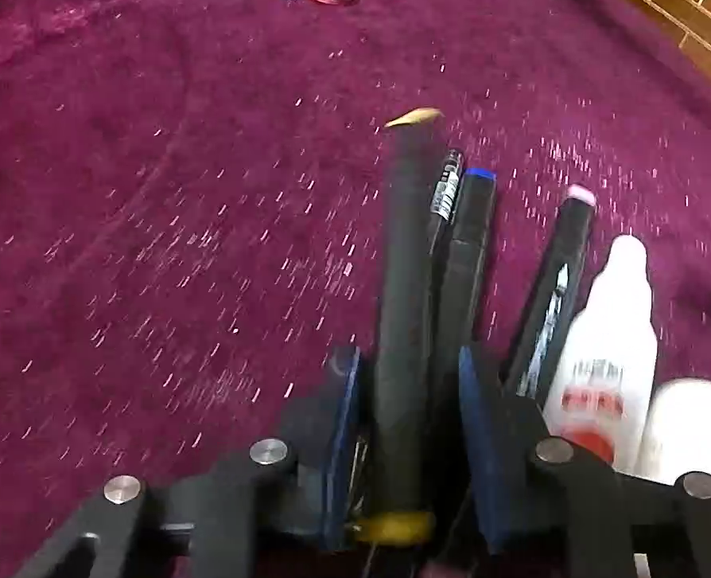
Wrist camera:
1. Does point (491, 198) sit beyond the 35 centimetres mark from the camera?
No.
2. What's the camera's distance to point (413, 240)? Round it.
About 0.13 metres.
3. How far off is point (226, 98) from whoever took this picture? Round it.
About 0.19 metres.
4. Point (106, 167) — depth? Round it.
About 0.16 metres.
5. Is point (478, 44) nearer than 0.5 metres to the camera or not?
Yes.
